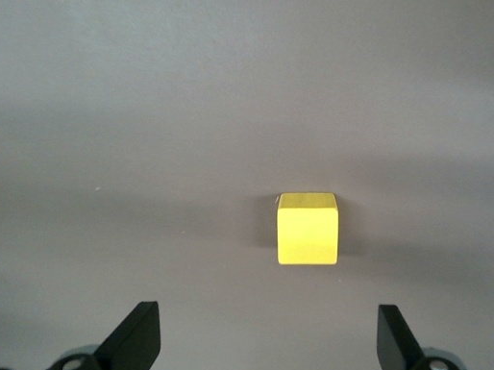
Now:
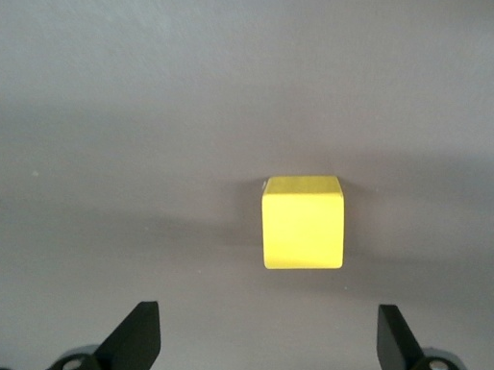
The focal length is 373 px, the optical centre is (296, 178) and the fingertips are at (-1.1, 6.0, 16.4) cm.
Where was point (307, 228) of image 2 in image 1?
[310, 234]
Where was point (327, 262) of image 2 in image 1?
[325, 260]
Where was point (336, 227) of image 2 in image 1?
[333, 233]
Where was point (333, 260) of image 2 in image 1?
[330, 259]
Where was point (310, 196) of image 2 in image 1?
[314, 209]
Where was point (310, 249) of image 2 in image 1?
[313, 250]
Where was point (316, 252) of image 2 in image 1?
[318, 253]
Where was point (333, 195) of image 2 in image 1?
[331, 209]
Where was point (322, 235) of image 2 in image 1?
[322, 240]
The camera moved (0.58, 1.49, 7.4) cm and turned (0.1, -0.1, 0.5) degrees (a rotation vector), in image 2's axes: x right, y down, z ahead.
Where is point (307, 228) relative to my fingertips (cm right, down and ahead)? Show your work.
In image 1: (310, 234)
Lens distortion: small
Corrected for the turn = (310, 234) rotated by (-0.1, 0.1, -0.5) degrees = (311, 235)
Shift in y = 235 − 228 = 7 px, too small to triangulate
Estimated depth ≈ 22.7 cm
Right of the camera = (x − centre x) × depth ÷ focal length = (307 − 296) × 22.7 ÷ 373 = 0.7 cm
Down from the camera = (y − centre y) × depth ÷ focal length = (228 − 178) × 22.7 ÷ 373 = 3.0 cm
From the fingertips = (right, down, depth) − fingertips = (0.7, 3.0, 22.7) − (-1.1, 6.0, 16.4) = (1.8, -3.0, 6.3) cm
Between the fingers? no
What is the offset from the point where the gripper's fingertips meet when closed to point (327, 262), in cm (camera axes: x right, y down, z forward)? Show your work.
In image 1: (325, 260)
Lens distortion: small
Corrected for the turn = (325, 260) rotated by (-0.1, 0.1, -0.5) degrees = (326, 260)
Shift in y = 260 − 262 = -2 px, too small to triangulate
Estimated depth ≈ 23.2 cm
Right of the camera = (x − centre x) × depth ÷ focal length = (327 − 296) × 23.2 ÷ 373 = 1.9 cm
Down from the camera = (y − centre y) × depth ÷ focal length = (262 − 178) × 23.2 ÷ 373 = 5.2 cm
From the fingertips = (right, down, depth) − fingertips = (1.9, 5.2, 23.2) − (-1.1, 6.0, 16.4) = (3.0, -0.8, 6.8) cm
Between the fingers? no
